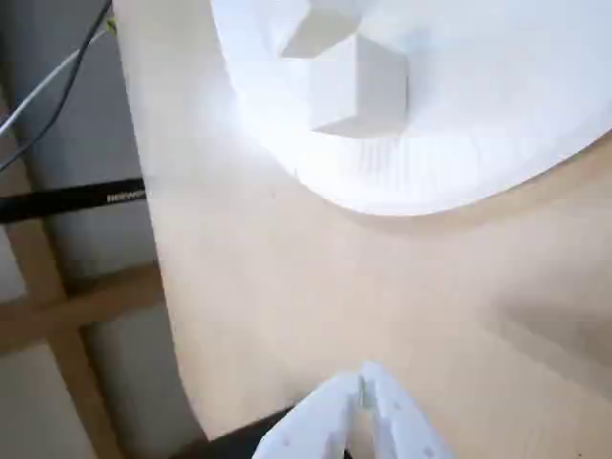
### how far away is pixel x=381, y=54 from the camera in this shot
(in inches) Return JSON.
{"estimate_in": 6.1}

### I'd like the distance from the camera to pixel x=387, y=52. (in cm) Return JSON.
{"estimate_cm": 15.5}

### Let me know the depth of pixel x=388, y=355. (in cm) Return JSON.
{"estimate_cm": 21.1}

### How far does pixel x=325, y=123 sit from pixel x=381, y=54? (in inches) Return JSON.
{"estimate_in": 1.1}

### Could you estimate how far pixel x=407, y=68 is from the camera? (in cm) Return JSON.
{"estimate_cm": 16.2}

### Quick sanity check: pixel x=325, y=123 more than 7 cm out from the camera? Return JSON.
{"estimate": true}

